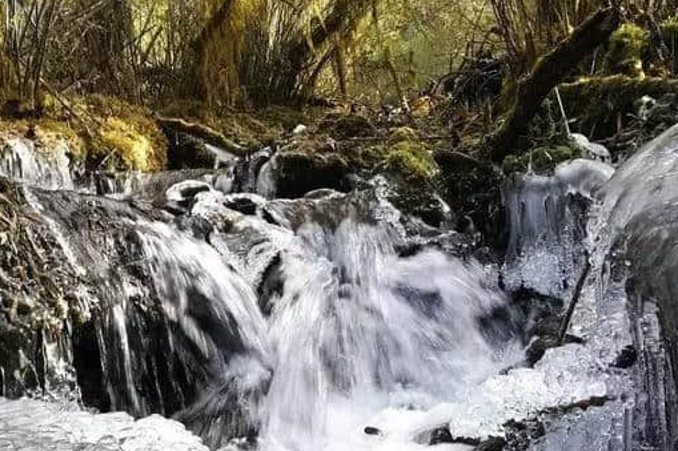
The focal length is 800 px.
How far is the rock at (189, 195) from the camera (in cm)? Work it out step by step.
Edges: (165, 192), (210, 192)
Actual span ≈ 22.6 cm
Span in pixels = 210 − 165 = 45 px
Distance = focal length × actual span ÷ span in pixels = 800 × 22.6 ÷ 45 = 401.8 cm
